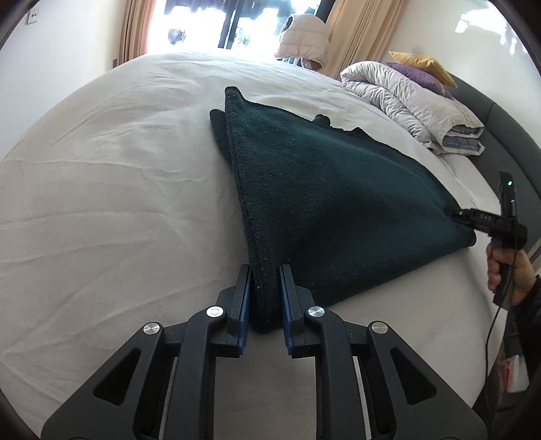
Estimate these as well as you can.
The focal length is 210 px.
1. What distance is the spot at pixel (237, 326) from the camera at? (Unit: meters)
0.069
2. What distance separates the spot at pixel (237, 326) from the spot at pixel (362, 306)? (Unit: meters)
0.108
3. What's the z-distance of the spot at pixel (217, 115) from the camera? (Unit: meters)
0.226
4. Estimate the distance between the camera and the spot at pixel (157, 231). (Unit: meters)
0.115
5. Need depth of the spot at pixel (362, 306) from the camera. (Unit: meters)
0.134
